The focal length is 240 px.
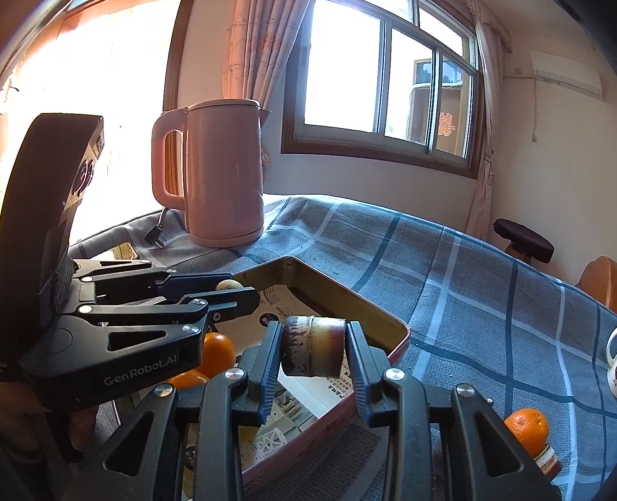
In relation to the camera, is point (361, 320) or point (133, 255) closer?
point (361, 320)

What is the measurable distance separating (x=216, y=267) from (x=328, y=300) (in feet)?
0.538

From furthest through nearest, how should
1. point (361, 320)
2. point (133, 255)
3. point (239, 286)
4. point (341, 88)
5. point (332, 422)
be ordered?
point (341, 88) > point (133, 255) > point (361, 320) > point (239, 286) > point (332, 422)

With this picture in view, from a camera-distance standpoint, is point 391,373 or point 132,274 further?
point 132,274

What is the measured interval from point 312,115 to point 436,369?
4.101ft

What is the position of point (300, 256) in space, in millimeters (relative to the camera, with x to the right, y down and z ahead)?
(-12, 8, 334)

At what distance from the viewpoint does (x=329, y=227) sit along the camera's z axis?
1.238 ft

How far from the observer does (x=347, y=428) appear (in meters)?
0.129

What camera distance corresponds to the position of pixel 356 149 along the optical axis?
1.200 m

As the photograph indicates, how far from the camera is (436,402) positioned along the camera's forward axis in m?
0.059

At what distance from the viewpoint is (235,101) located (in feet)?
0.918

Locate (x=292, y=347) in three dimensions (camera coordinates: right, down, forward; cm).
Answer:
(-0.7, 4.5, 10.5)

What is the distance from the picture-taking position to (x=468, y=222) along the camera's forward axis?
1.915 metres

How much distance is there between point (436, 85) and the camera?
49.48 inches

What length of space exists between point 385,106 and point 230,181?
50.88 inches

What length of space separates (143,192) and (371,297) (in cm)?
106.5

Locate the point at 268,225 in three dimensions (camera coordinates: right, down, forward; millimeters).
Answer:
(-72, -46, 434)

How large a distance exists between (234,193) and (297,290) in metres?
0.186

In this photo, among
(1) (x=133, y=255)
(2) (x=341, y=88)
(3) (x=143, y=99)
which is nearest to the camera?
(1) (x=133, y=255)

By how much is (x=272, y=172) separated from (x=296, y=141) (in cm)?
19.0

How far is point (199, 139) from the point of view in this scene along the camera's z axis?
299 mm

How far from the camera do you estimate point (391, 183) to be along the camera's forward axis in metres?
1.393

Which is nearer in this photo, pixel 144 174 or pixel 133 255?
pixel 133 255
